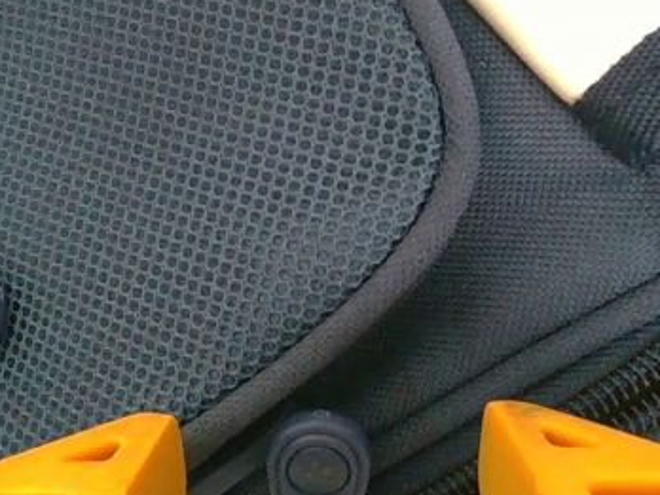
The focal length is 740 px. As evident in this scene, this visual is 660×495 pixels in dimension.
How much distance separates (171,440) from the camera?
0.297 ft

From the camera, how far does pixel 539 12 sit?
93mm

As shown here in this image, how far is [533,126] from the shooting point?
99mm

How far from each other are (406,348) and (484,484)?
0.067ft

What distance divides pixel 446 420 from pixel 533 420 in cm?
2.1

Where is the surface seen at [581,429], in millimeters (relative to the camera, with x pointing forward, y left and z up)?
(84, -28, -20)

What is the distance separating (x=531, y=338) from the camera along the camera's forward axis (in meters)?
0.101

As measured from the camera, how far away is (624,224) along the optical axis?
0.320ft

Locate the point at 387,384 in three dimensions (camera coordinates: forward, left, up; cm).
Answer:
(10.7, -0.8, -1.9)

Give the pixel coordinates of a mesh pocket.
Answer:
(99,80)

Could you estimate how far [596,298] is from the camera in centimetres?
9.8

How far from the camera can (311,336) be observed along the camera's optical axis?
9.3 cm

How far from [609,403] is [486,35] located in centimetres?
5.1

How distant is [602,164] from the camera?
9.8 centimetres
